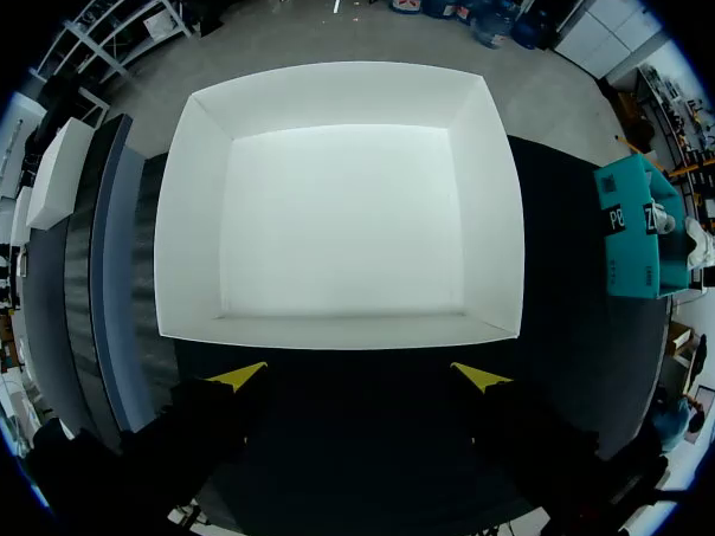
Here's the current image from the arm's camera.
> Tell me the distance between the camera and the white box at 184,219. Write numbers in words.
ten inches
> So how far away from us is the spot at pixel 223,191 in this picture? Write numbers in words.
fourteen inches
> Range to the spot at pixel 234,312? Write numbers in words.
fourteen inches
